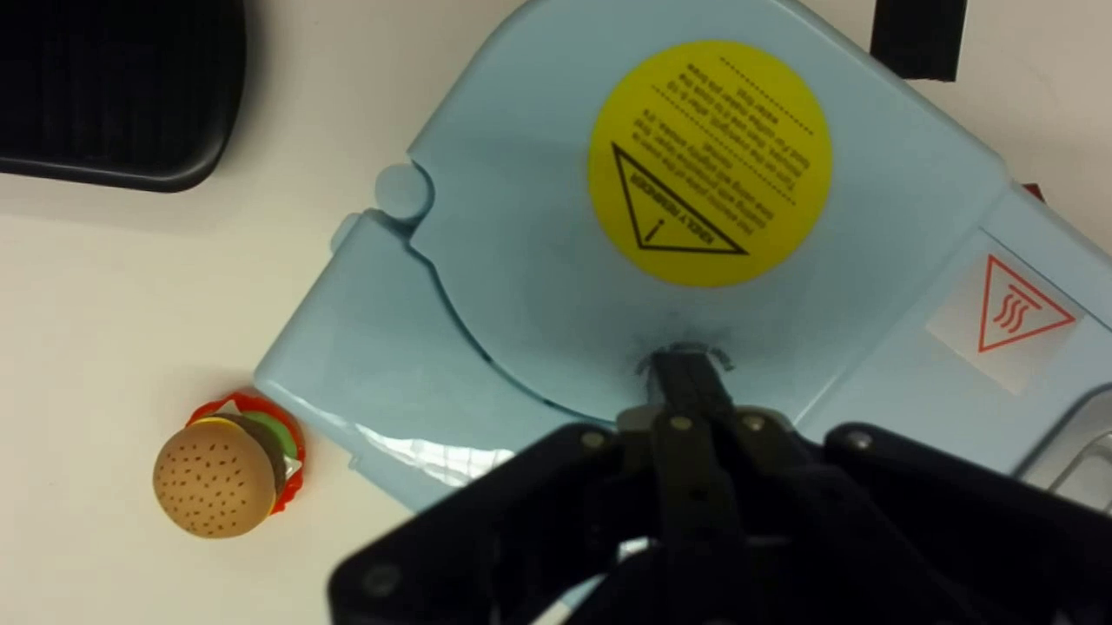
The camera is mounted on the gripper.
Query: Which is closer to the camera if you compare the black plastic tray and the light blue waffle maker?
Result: The light blue waffle maker.
